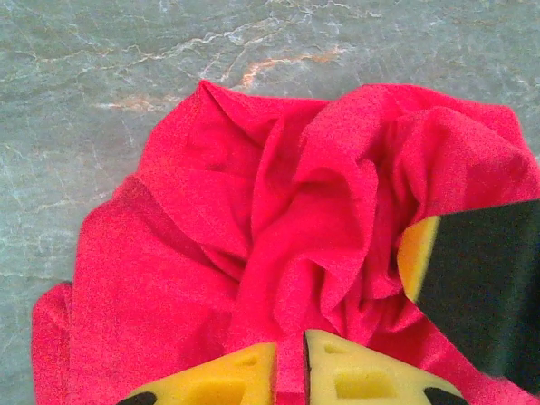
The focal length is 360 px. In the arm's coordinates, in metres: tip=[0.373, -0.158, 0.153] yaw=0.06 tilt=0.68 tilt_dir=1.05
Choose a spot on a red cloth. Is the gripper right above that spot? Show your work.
Red cloth: pixel (252, 230)
Going straight down, the gripper lands at: (206, 298)
Gap right in the picture ≈ 0.024 m
Gap up in the picture ≈ 0.039 m
Picture right, in the arm's axes = (cos(yaw), sin(yaw)) = (cos(0.06), sin(0.06)) = (0.998, 0.060)
Picture up, in the arm's axes = (-sin(yaw), cos(yaw)) = (-0.060, 0.998)
Move = gap right × picture right + gap up × picture up = 0.024 × (0.998, 0.060) + 0.039 × (-0.060, 0.998) = (0.022, 0.040) m
New position = tip + move = (0.373, -0.158) + (0.022, 0.040) = (0.395, -0.118) m
Distance to move = √(0.022² + 0.040²) = 0.046 m
Lined up (within 0.02 m)? 0.046 ≥ 0.02, so no
